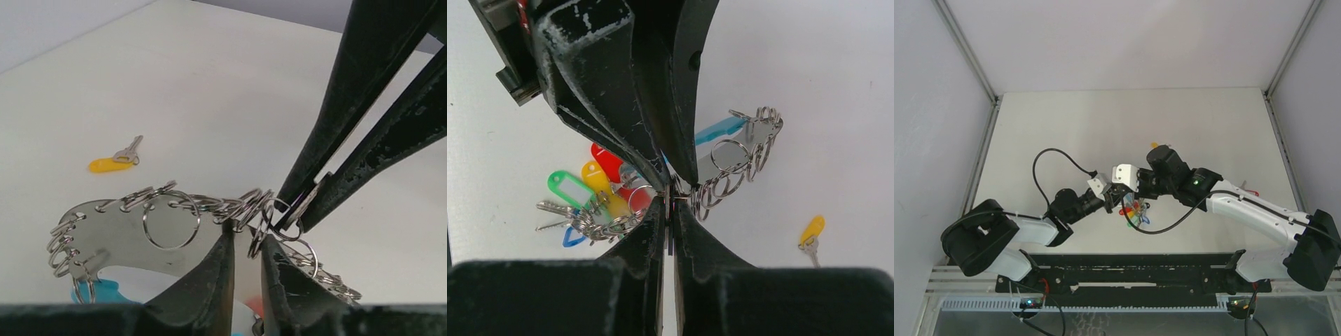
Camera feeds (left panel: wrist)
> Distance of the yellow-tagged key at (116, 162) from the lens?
38.7 centimeters
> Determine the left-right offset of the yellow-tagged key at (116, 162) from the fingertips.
left 14.4 centimeters
